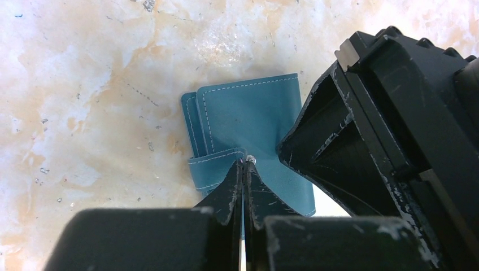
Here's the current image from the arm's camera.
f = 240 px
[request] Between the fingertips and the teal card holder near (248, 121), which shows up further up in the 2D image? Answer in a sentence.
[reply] In the 2D image, the teal card holder near (248, 121) appears further up.
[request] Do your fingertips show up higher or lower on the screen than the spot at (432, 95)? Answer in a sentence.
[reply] The fingertips are lower in the picture.
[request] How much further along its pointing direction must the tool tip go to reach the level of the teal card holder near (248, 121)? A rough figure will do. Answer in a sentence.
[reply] Projected onto the approach axis, the distance from the fingertips to the teal card holder near (248, 121) comes to 1 in.
